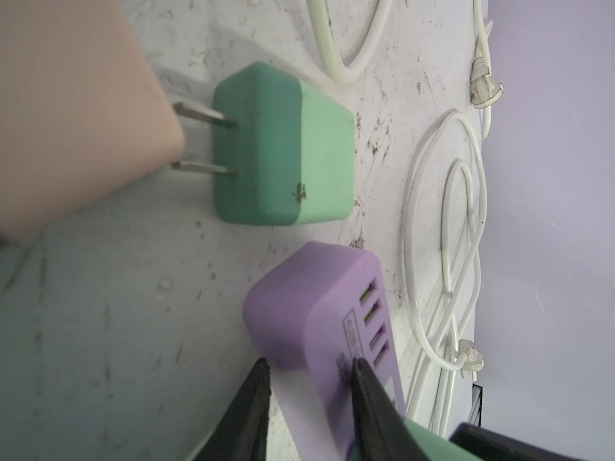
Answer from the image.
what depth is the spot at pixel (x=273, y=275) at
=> about 10.2 cm
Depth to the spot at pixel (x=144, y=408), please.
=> about 7.5 cm
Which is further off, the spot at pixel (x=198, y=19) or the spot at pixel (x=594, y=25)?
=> the spot at pixel (x=594, y=25)
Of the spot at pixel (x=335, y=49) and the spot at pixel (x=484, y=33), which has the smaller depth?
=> the spot at pixel (x=335, y=49)
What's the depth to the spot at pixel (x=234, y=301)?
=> about 9.4 cm
